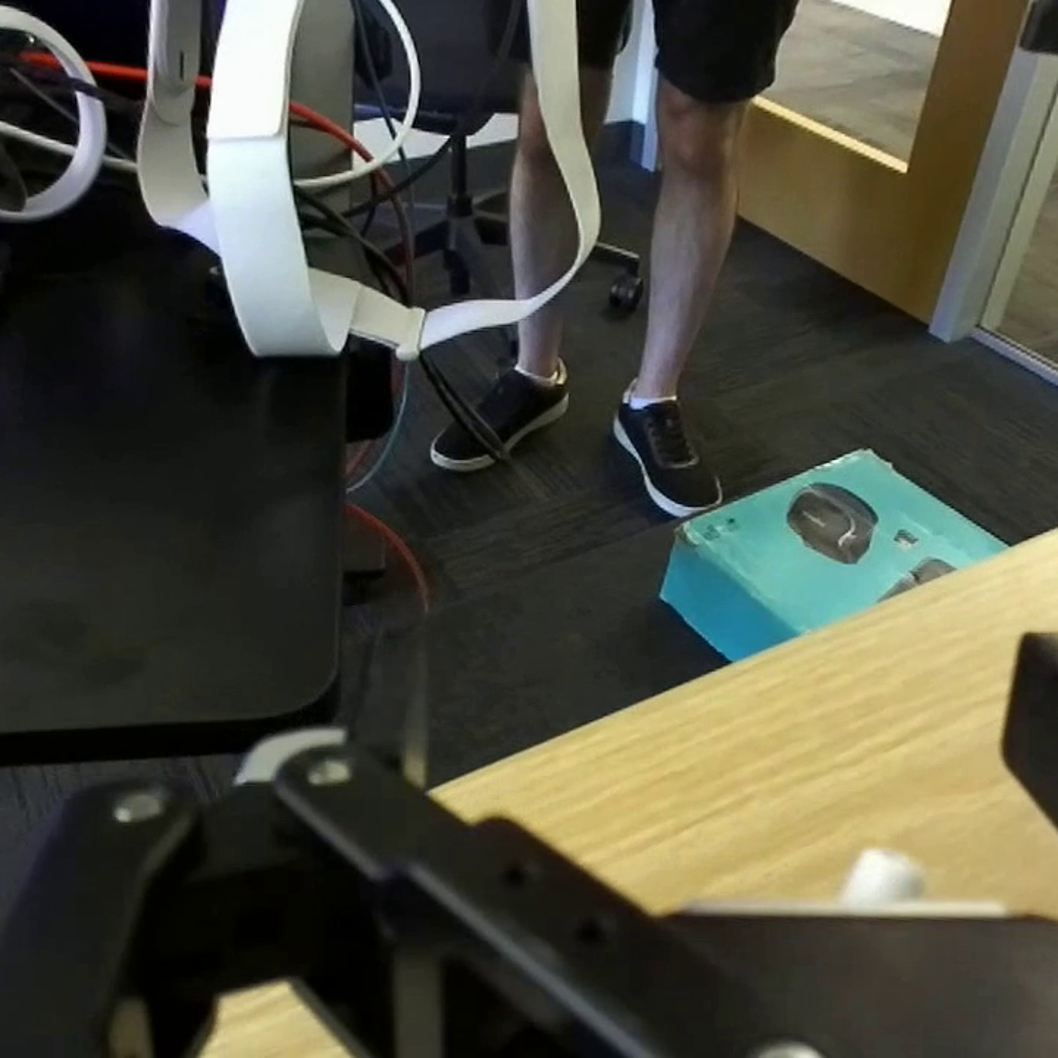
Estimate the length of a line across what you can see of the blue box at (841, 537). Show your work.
Physical size ≈ 17.7 cm
Edges: (673, 607), (935, 499)
Size in pixels = √((935 − 673)² + (607 − 499)²) = 283 px
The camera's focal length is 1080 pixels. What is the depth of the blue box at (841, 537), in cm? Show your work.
Depth = focal length × physical size / size in pixels = 1080 × 17.7 / 283 = 67.5 cm
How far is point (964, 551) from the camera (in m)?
0.635
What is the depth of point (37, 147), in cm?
53.9
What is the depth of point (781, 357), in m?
1.991
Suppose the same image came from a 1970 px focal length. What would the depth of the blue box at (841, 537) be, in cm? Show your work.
Depth = focal length × physical size / size in pixels = 1970 × 17.7 / 283 = 123.2 cm
